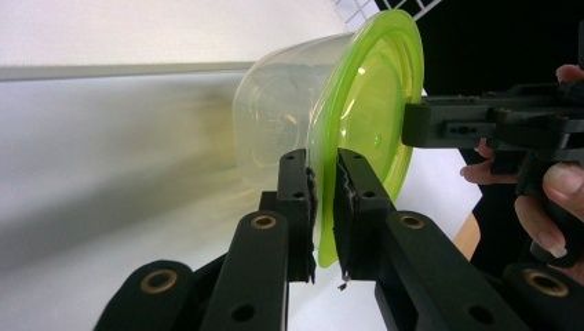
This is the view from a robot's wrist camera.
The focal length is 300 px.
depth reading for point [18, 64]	12.4 cm
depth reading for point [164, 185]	15.7 cm
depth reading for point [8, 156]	12.1 cm
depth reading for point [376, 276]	8.0 cm
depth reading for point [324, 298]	19.5 cm
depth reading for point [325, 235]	10.5 cm
